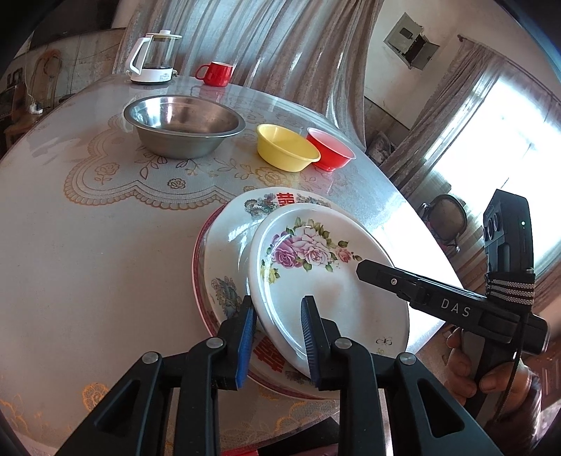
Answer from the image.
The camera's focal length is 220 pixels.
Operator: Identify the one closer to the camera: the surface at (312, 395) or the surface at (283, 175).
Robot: That's the surface at (312, 395).
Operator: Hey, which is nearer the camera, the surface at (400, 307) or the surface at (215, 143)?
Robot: Closer: the surface at (400, 307)
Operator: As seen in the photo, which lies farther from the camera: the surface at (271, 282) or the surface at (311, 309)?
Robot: The surface at (271, 282).
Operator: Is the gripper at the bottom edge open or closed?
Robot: It is open, with its black fingers spread apart.
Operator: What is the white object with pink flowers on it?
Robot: A floral bowl
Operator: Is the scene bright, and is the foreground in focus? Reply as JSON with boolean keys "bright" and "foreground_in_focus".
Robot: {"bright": true, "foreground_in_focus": true}
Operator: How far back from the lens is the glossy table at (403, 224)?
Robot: Estimated at 43.7 centimeters.
